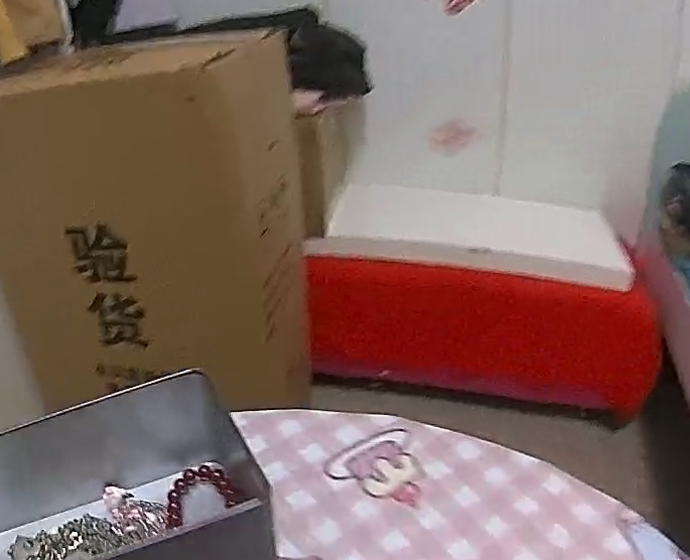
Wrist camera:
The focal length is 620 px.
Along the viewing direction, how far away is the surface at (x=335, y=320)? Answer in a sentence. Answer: That's 132.5 cm.
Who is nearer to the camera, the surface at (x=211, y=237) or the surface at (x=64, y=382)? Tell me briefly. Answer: The surface at (x=211, y=237).
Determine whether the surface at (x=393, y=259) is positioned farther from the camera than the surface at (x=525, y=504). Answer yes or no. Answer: yes
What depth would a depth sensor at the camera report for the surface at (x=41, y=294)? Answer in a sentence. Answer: I'd estimate 94.2 cm.
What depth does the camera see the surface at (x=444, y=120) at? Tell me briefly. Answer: Roughly 143.5 cm from the viewpoint.
